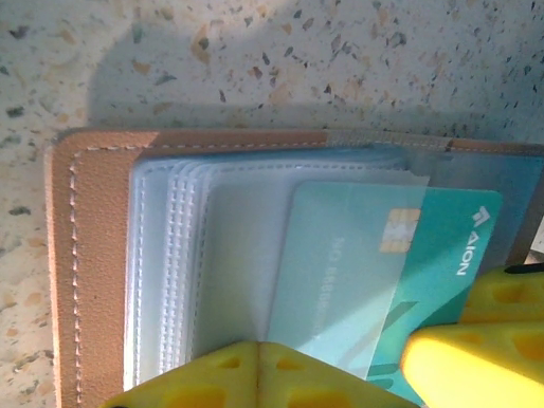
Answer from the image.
> the depth at point (294, 395)? Answer in millimeters. A rough figure will do.
roughly 69 mm
> How long would a straight line from the teal credit card at pixel (453, 256) to the card holder at pixel (94, 278) be? Answer in millimeters. A rough figure will do.
roughly 83 mm
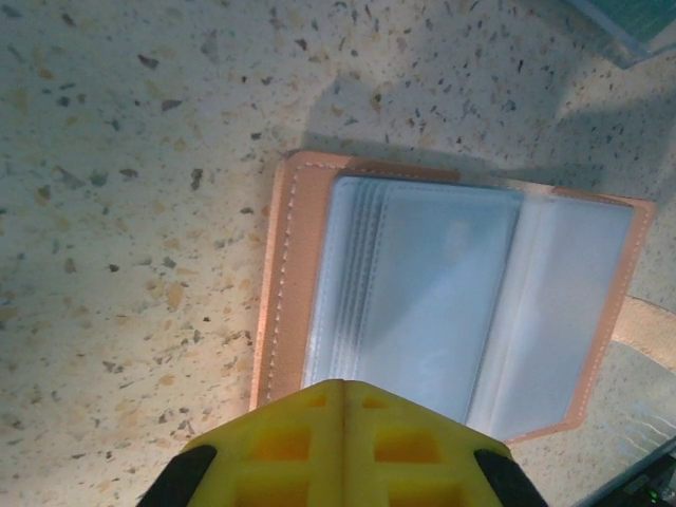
> the depth at point (597, 35)? Answer in millimeters. A rough figure will do.
roughly 142 mm
> How long would a straight line from the card holder at pixel (444, 306) to point (451, 287) be? Answer in millimeters. A rough figure will do.
roughly 6 mm
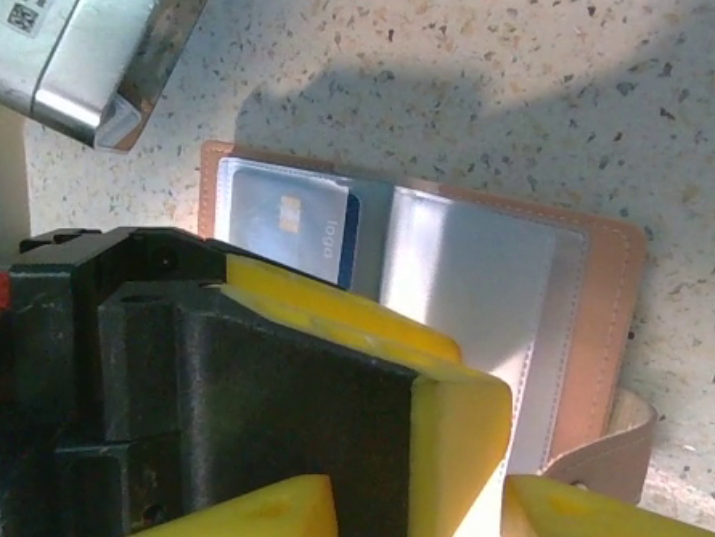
> the depth at point (219, 2)? Answer in millimeters. A rough figure will do.
roughly 228 mm
> How long would a straight line from the card holder at pixel (611, 317) to point (127, 250) be? Answer in millimeters. A rough figure will do.
roughly 114 mm
